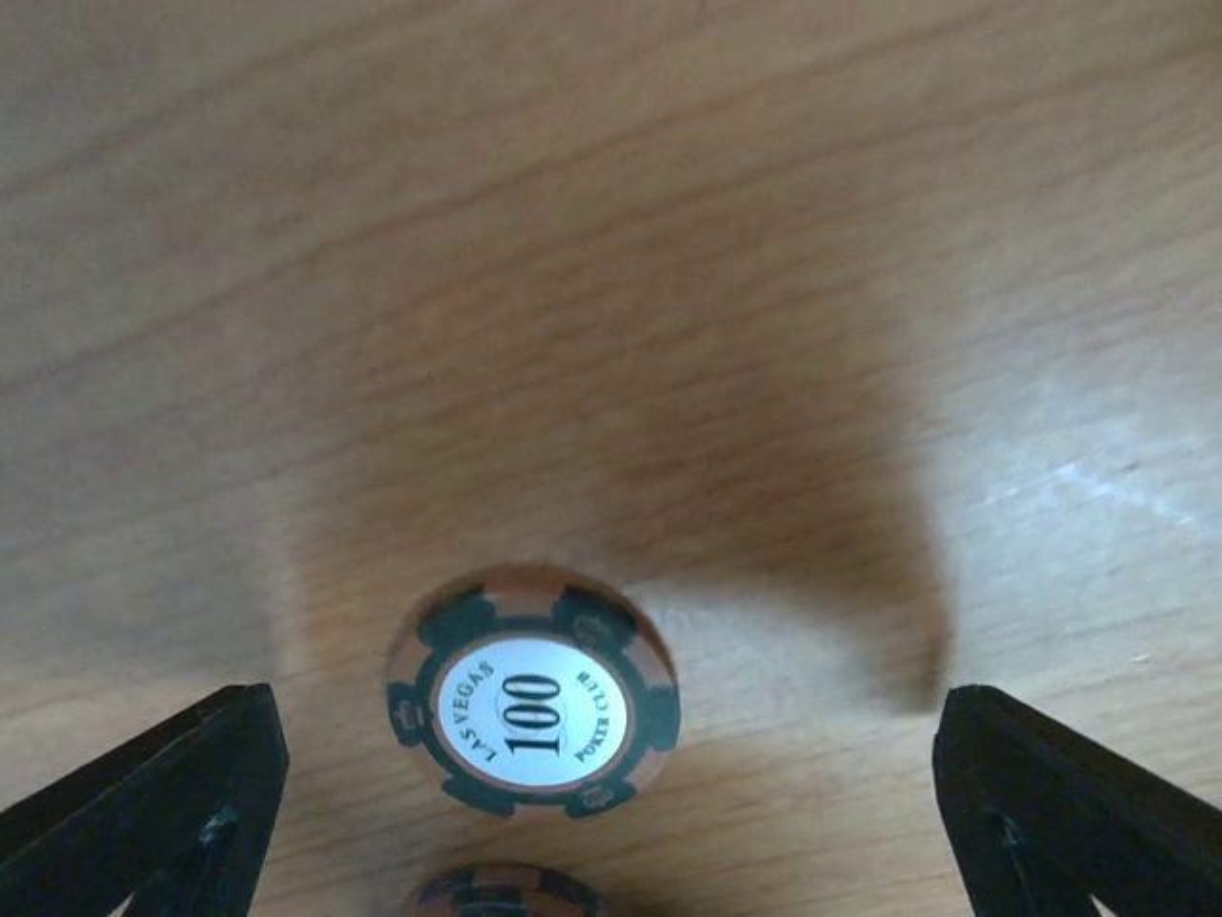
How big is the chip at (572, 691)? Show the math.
True span: about 4.0 cm
Endpoints: (388, 691), (676, 691)
Span in the image = 676 - 388 = 288 px
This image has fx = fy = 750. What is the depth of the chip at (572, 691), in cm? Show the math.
Depth = focal length * true span / span in the image = 750 * 4.0 / 288 = 10.4 cm
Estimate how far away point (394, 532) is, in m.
0.094
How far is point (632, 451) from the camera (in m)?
0.088
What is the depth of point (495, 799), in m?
0.108
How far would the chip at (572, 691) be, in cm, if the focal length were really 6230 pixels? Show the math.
Depth = focal length * true span / span in the image = 6230 * 4.0 / 288 = 86.5 cm
